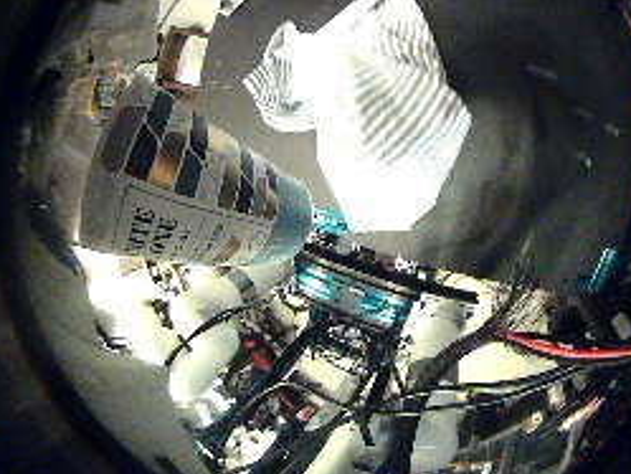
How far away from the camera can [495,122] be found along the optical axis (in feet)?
0.45

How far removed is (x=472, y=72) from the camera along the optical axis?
125mm

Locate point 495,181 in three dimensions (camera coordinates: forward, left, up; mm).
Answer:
(166, -227, 60)

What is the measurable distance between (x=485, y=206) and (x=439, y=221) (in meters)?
0.07

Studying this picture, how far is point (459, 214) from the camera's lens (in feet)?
0.69

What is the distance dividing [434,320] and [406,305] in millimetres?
74

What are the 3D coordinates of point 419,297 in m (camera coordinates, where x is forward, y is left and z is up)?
(0.380, -0.218, -0.145)

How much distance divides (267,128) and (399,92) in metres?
0.29

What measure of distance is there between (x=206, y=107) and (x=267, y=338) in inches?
102.13

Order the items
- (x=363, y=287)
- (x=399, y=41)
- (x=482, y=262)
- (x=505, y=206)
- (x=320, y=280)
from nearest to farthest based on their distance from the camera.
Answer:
1. (x=399, y=41)
2. (x=505, y=206)
3. (x=482, y=262)
4. (x=363, y=287)
5. (x=320, y=280)

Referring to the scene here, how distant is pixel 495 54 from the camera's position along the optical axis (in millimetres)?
92

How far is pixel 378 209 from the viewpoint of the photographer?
255mm

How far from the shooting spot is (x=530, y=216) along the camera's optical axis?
0.15 meters

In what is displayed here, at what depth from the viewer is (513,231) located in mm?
172

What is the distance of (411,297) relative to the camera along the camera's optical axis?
1.294ft

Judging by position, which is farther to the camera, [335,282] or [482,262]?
[335,282]

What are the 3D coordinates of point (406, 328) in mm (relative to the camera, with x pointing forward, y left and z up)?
(417, -205, -232)

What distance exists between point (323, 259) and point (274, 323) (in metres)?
2.35

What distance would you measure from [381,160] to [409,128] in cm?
4.7

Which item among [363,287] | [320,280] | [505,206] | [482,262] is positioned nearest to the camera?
[505,206]

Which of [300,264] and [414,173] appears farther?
[300,264]

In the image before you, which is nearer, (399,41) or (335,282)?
(399,41)

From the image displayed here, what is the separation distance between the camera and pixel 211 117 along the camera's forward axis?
478mm
